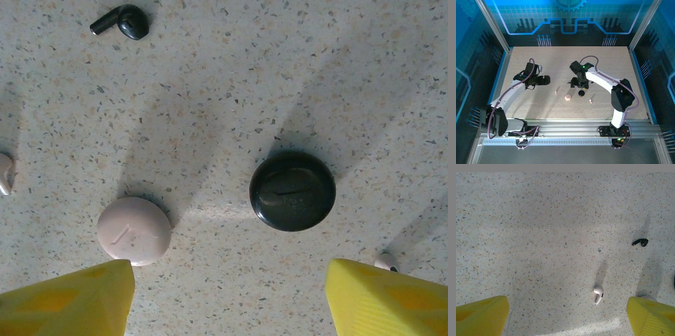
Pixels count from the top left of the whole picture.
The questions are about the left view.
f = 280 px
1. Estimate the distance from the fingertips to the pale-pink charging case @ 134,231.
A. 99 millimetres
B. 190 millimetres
A
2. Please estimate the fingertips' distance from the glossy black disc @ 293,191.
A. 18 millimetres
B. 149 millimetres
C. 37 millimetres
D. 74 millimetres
D
